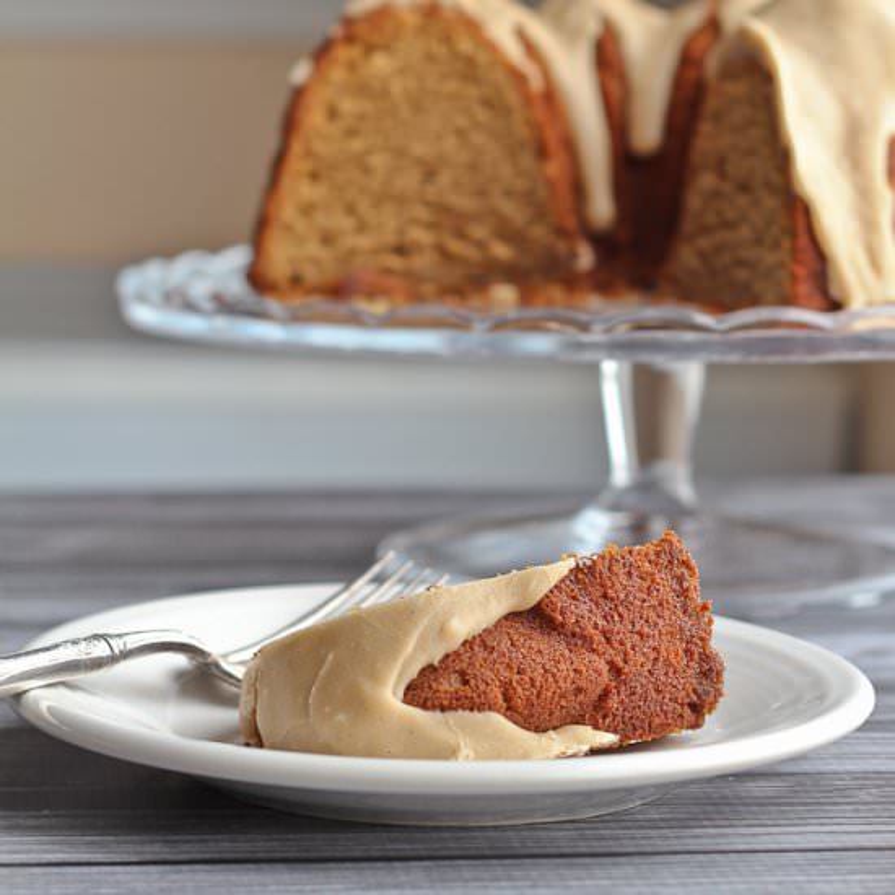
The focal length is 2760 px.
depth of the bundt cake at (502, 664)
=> approx. 23.4 inches
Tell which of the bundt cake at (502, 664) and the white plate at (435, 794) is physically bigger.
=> the white plate
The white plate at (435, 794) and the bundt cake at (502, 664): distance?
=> approx. 2.0 inches
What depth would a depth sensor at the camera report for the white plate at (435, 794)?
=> approx. 21.7 inches
